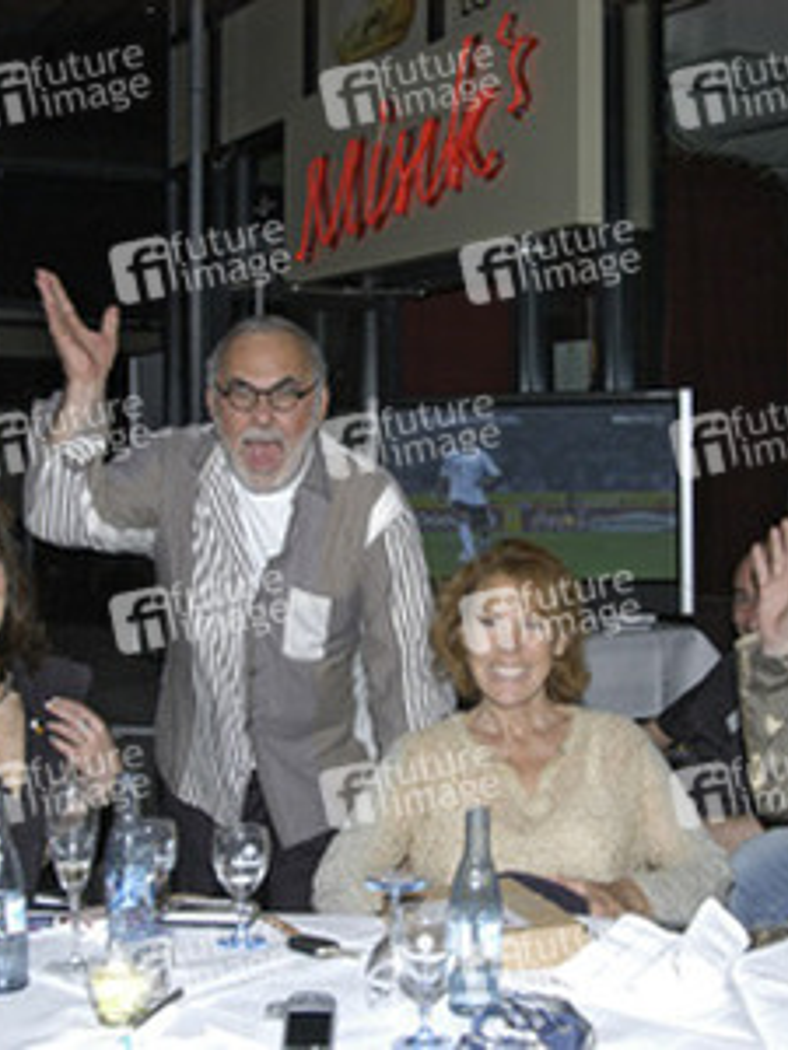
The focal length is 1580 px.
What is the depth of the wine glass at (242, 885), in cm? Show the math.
Edge pixels: (241, 822), (241, 949)
Physical size ≈ 14.9 cm
Apparent size = 949 − 822 = 127 px
Depth = focal length × physical size ÷ apparent size = 1580 × 14.9 ÷ 127 = 185.4 cm
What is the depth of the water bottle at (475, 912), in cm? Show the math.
Edge pixels: (478, 806), (475, 1016)
Physical size ≈ 21.7 cm
Apparent size = √((478 − 475)² + (1016 − 806)²) = 210 px
Depth = focal length × physical size ÷ apparent size = 1580 × 21.7 ÷ 210 = 163.3 cm
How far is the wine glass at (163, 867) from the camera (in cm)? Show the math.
Edge pixels: (148, 816), (163, 908)
Physical size ≈ 11.2 cm
Apparent size = √((163 − 148)² + (908 − 816)²) = 93 px
Depth = focal length × physical size ÷ apparent size = 1580 × 11.2 ÷ 93 = 190.3 cm
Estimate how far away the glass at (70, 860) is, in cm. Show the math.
Edge pixels: (69, 770), (79, 975)
Physical size ≈ 23.3 cm
Apparent size = √((79 − 69)² + (975 − 770)²) = 205 px
Depth = focal length × physical size ÷ apparent size = 1580 × 23.3 ÷ 205 = 179.6 cm
